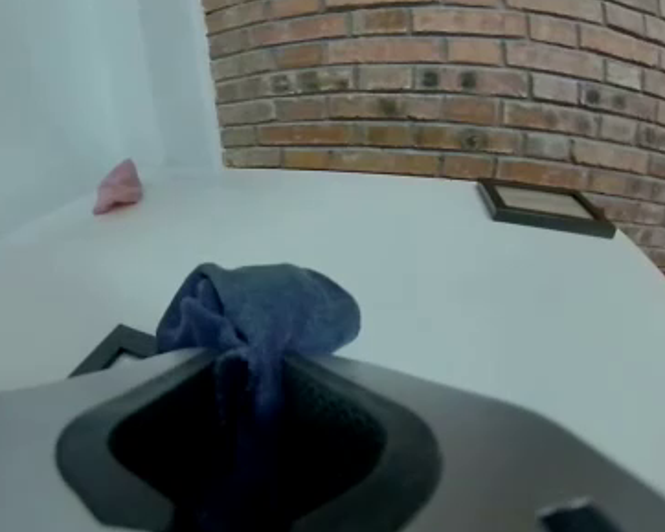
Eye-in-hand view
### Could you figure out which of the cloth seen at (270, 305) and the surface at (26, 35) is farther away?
surface at (26, 35)

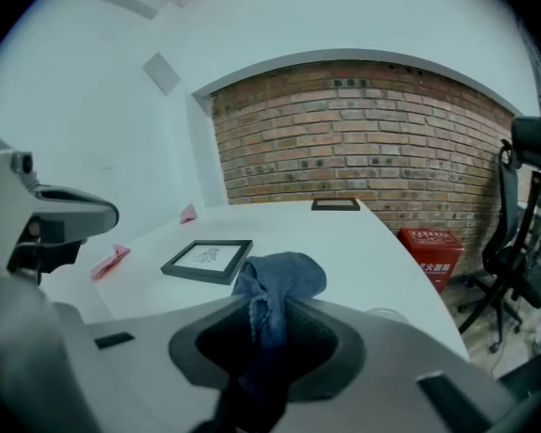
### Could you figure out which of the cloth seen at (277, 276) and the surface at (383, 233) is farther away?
surface at (383, 233)

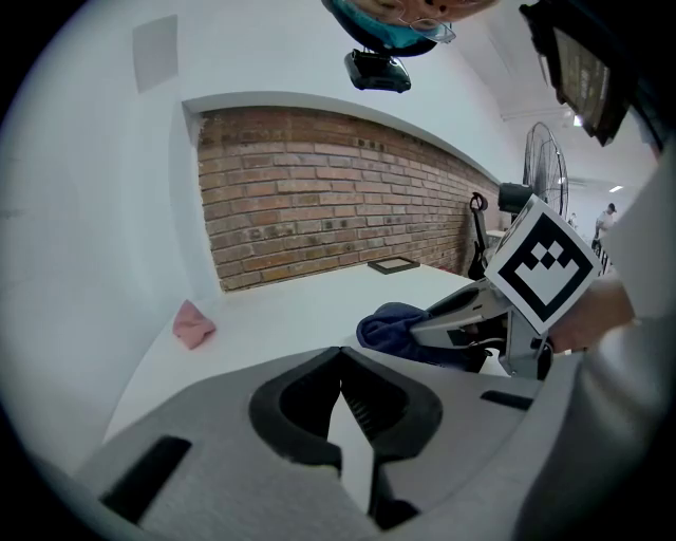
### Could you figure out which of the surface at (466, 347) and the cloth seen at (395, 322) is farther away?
cloth seen at (395, 322)

